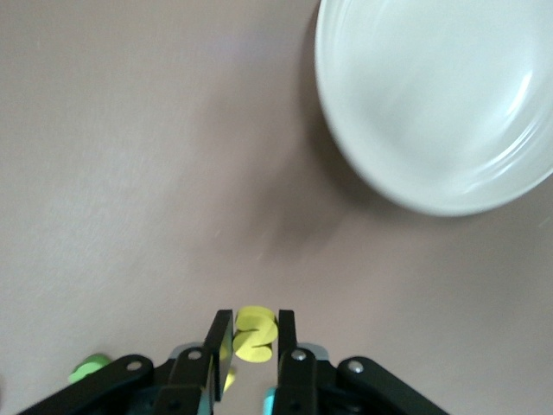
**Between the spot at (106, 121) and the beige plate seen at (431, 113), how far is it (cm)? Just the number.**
21

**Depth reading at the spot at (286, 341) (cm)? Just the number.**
13

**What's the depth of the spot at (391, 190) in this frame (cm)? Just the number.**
21

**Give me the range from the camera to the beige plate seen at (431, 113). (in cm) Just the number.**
22

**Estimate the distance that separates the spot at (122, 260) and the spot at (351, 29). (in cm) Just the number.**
21

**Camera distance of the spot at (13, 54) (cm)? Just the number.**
19

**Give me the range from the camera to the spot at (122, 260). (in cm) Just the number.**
22

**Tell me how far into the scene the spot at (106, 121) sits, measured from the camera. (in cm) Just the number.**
20

